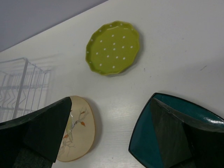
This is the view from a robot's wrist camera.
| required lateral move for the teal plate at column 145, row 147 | Right. |
